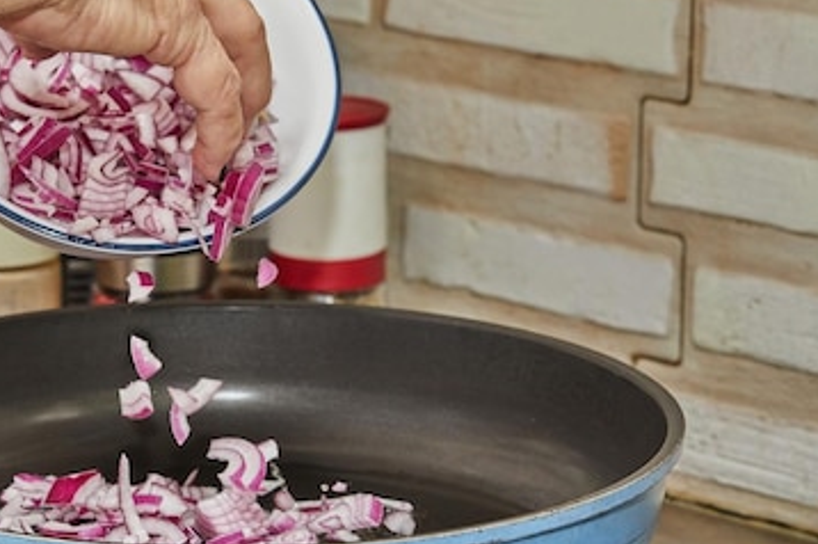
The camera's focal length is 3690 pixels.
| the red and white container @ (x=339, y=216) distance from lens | 5 feet |
